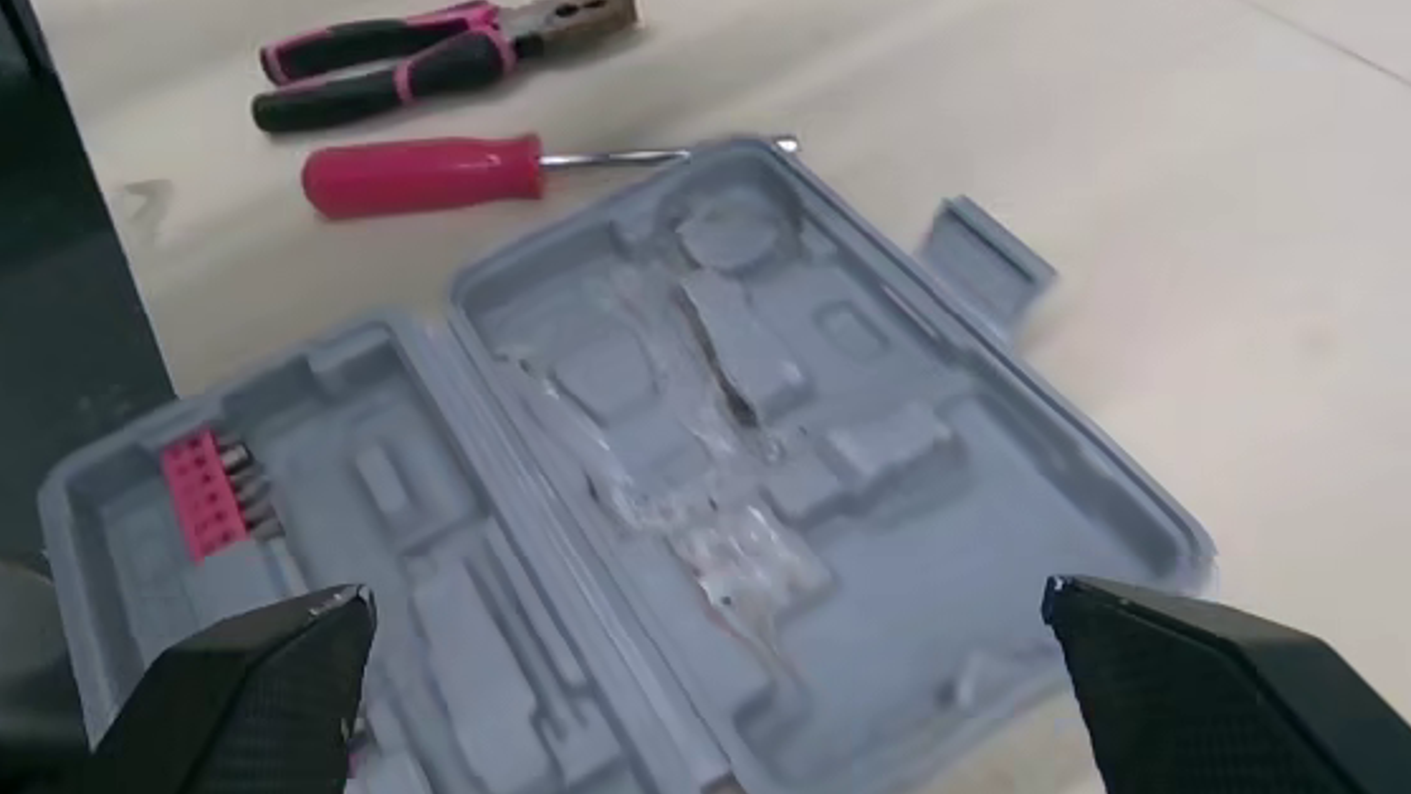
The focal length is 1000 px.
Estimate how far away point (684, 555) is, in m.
0.26
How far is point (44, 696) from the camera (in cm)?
33.9
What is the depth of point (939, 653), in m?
0.23
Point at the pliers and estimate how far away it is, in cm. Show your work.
Position in the image: (466, 46)
Edges: (266, 91), (636, 9)
Size in pixels = sqrt((636 - 266)^2 + (91 - 9)^2) = 379 px
Actual size: about 15.7 cm
Distance from the camera = focal length * actual size / size in pixels = 1000 * 15.7 / 379 = 41.4 cm
